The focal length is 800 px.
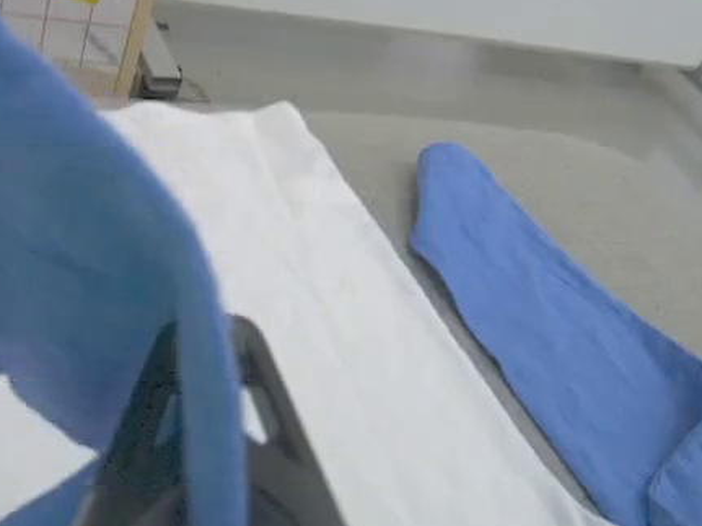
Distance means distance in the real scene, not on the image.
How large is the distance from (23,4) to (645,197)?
64.9 centimetres

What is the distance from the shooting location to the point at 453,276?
1.352 feet

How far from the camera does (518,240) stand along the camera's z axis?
0.466 metres

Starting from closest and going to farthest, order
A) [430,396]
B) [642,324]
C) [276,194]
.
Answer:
[430,396] < [276,194] < [642,324]

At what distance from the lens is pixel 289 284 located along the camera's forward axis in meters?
0.361

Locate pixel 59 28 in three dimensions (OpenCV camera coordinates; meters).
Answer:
(-0.329, -0.270, 0.876)

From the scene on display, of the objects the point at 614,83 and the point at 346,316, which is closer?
the point at 346,316

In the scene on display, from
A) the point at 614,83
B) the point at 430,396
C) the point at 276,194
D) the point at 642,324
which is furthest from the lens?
the point at 614,83

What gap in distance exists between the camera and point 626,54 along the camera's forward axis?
1.606 m

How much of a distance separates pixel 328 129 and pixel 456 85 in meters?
1.029

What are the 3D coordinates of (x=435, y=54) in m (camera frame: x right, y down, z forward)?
(0.146, -0.379, 1.530)

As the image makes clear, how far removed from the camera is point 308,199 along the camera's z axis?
41.5cm

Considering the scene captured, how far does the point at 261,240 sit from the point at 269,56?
98.4 centimetres

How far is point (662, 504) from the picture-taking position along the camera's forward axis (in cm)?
35.7

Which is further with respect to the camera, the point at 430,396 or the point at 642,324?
the point at 642,324

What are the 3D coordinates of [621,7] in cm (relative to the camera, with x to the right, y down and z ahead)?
(45.0, -43.7, 150.1)

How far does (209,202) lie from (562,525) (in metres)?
0.204

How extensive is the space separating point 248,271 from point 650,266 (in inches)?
10.74

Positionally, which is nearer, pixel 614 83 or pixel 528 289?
pixel 528 289

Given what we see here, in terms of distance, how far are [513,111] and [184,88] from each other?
2.094 feet

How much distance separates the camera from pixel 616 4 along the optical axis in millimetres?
1491

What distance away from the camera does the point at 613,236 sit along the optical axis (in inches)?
20.77

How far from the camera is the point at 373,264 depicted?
1.299 feet
